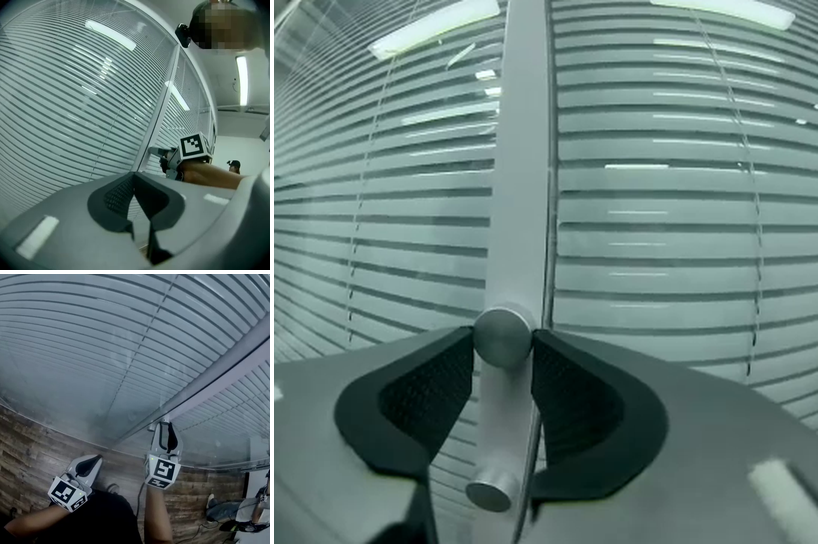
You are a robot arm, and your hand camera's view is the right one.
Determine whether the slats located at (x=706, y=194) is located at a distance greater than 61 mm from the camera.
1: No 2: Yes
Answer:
2
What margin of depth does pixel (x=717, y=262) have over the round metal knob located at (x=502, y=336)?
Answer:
21 mm
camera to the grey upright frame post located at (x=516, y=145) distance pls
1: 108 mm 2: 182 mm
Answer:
1
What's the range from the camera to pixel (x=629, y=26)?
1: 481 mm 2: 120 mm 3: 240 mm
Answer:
2
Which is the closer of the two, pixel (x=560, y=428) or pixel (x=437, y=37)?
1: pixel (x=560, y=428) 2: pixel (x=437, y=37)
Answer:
1
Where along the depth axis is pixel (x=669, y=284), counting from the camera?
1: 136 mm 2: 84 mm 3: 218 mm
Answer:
1
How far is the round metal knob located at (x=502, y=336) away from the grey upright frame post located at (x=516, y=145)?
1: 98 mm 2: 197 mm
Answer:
1
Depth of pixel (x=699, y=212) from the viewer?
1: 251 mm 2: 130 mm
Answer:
2
